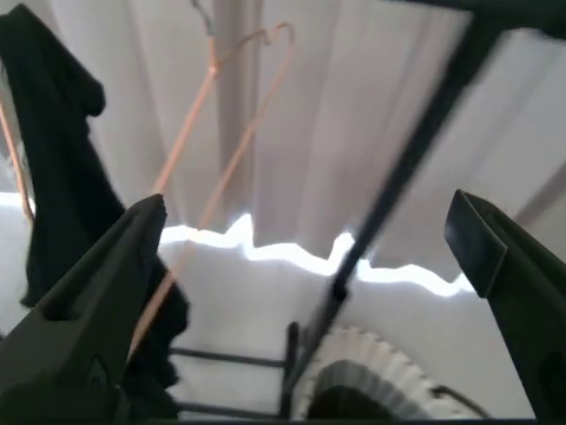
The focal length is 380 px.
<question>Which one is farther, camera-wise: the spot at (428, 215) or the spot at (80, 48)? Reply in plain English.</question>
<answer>Between the spot at (428, 215) and the spot at (80, 48), the more distant from the lens is the spot at (428, 215).</answer>
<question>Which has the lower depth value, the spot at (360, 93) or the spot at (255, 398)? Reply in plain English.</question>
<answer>Out of the spot at (360, 93) and the spot at (255, 398), closest to the camera is the spot at (360, 93).</answer>
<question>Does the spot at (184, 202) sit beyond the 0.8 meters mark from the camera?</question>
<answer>Yep</answer>
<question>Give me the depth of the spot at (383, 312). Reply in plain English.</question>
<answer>From where the picture was taken, the spot at (383, 312) is about 1.244 meters away.</answer>
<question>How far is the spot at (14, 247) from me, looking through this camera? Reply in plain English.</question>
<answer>The z-distance from the camera to the spot at (14, 247) is 1.191 meters.</answer>
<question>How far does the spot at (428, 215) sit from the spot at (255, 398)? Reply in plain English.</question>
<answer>In the real scene, the spot at (255, 398) and the spot at (428, 215) are separated by 0.716 meters, point to point.</answer>
